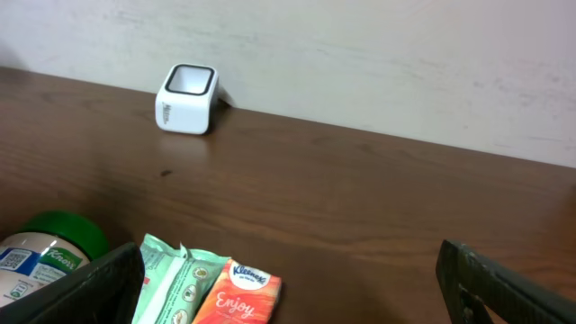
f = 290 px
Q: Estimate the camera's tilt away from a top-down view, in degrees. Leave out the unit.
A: 58
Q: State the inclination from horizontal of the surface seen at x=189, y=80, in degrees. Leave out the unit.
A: 29
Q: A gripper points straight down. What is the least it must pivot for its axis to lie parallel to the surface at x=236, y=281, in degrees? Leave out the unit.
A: 89
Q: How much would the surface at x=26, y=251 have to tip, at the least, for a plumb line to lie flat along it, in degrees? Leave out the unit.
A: 83
